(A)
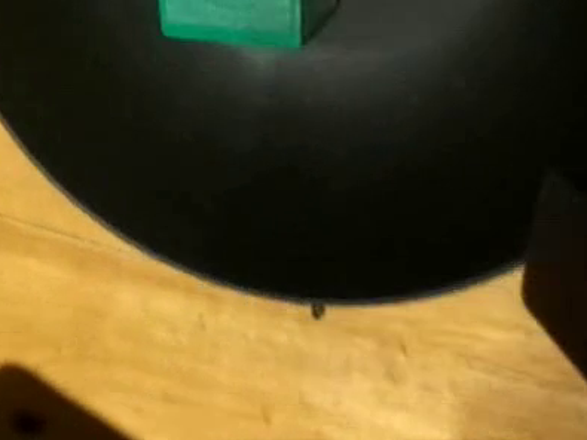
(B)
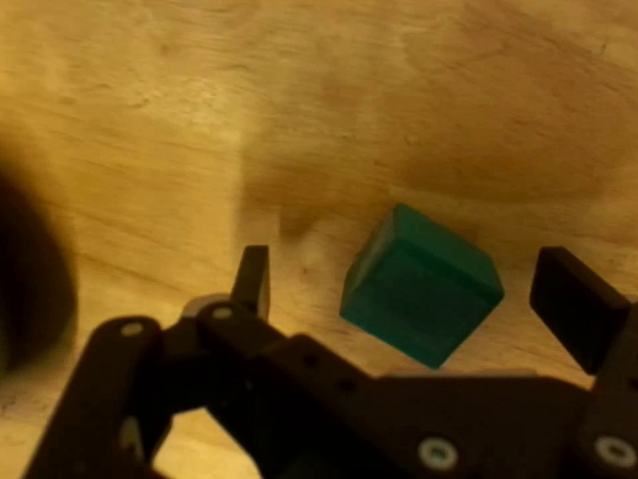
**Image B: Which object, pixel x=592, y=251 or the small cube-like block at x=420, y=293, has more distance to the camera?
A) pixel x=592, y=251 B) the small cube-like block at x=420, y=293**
A

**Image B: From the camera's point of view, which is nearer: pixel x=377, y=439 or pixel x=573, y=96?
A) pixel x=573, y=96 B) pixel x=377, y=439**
B

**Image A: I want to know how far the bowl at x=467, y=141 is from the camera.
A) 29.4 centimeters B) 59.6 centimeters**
A

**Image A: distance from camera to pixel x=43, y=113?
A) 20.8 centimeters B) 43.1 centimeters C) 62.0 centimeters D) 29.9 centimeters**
D

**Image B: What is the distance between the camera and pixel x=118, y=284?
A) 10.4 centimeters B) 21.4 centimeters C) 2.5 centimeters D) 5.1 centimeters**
B

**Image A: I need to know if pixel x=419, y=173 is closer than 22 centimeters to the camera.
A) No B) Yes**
A

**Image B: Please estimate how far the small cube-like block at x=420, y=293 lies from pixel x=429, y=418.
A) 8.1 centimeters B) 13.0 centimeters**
A

